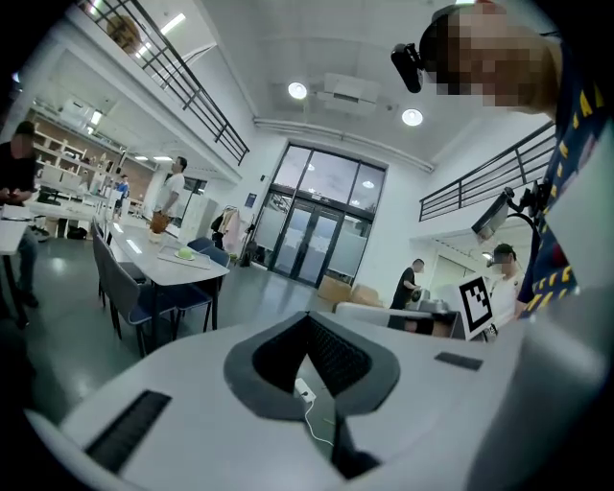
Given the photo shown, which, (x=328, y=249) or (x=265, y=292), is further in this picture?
(x=328, y=249)

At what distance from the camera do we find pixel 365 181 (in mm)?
4394

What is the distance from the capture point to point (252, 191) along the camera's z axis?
429.2cm

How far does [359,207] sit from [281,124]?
12.487 feet

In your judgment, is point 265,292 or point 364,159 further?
point 364,159

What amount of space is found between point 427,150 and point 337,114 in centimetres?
311.6

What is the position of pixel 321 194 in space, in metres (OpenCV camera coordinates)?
(0.444, -1.606, 4.442)

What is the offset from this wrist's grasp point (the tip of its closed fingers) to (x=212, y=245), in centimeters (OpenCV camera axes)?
(-108.9, -3.8, 136.0)

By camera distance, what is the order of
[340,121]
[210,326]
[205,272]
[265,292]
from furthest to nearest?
[340,121]
[265,292]
[210,326]
[205,272]

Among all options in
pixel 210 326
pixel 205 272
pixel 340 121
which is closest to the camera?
pixel 205 272

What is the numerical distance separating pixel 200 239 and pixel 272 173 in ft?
12.16

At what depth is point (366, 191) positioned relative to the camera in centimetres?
436.3

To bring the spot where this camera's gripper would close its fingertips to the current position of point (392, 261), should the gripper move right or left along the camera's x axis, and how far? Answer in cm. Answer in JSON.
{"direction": "right", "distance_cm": 246.5}

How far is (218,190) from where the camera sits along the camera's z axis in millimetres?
4420

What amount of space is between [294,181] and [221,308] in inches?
162.77

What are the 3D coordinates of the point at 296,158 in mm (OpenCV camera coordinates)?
(-382, -3008, 4618)

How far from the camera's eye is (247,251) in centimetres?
392.6

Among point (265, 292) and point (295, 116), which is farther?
point (295, 116)

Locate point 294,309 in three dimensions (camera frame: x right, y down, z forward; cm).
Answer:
(-26.3, 123.3, 260.8)

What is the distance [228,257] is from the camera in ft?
4.05

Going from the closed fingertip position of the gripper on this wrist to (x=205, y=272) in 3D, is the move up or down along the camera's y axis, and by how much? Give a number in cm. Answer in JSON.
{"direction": "down", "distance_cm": 13.7}

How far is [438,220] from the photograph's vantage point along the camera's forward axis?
289.4 cm

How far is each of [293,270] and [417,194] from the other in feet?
15.40

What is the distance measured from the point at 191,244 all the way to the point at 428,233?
16.018 ft

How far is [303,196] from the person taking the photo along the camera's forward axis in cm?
445.4

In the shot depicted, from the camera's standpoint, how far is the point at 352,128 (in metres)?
3.78

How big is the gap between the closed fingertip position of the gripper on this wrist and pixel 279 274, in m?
4.41
